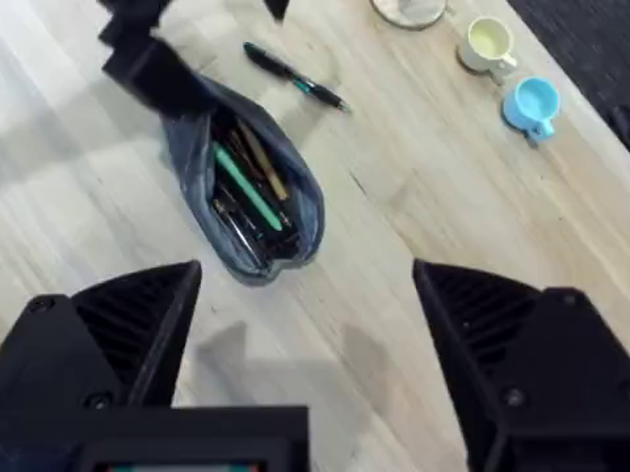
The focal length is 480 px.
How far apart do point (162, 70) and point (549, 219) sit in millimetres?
466

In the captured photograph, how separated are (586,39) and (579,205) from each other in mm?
1472

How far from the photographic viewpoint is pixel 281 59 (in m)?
0.558

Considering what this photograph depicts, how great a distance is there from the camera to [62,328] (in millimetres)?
133

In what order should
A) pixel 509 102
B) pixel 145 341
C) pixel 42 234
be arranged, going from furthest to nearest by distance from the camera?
pixel 509 102 → pixel 42 234 → pixel 145 341

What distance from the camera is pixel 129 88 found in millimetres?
328

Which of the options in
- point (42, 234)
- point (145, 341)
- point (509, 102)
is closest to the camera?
point (145, 341)

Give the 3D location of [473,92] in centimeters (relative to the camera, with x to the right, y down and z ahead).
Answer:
(19.3, -17.6, 59.1)

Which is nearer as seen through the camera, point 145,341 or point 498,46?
point 145,341

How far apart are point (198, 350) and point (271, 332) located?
2.96 inches

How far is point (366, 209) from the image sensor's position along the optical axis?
541 mm

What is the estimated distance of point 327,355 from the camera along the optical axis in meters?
0.505

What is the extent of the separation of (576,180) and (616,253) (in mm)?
99

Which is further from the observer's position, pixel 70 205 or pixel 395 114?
pixel 395 114

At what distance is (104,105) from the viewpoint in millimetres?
513

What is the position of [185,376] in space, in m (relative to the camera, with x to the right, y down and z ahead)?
(-0.129, 0.141, 0.478)

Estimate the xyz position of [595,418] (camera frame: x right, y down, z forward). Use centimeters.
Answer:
(6.0, 3.9, 10.5)

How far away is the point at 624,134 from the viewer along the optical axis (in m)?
1.549

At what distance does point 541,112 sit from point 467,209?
147 millimetres

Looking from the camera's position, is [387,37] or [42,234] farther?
[387,37]

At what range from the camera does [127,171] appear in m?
0.505

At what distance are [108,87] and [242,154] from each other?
0.174m

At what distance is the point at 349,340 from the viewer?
51.2 centimetres
